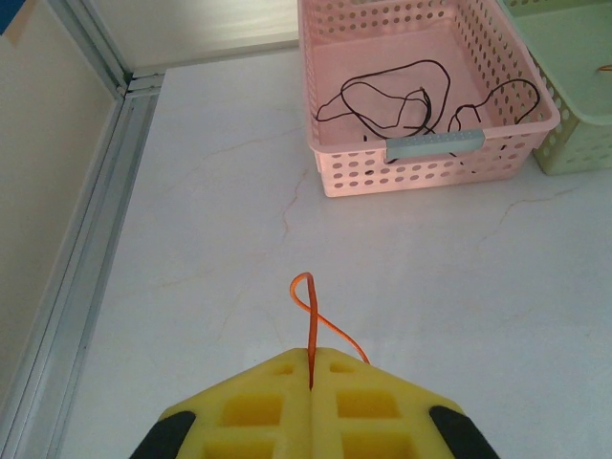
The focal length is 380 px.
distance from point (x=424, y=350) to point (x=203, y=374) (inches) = 7.2
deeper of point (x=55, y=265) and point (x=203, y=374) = point (x=55, y=265)
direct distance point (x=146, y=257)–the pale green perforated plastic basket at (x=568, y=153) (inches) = 16.3
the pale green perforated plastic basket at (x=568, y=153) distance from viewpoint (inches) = 13.2
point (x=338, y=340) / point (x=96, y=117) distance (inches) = 18.6
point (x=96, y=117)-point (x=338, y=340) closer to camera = point (x=338, y=340)
